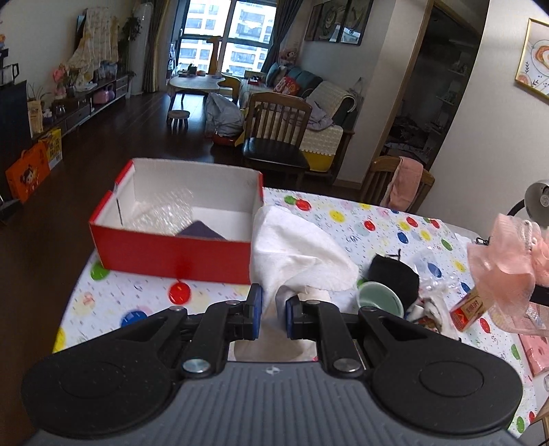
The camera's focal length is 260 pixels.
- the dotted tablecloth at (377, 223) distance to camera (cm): 67
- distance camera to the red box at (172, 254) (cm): 36
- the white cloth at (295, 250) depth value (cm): 14
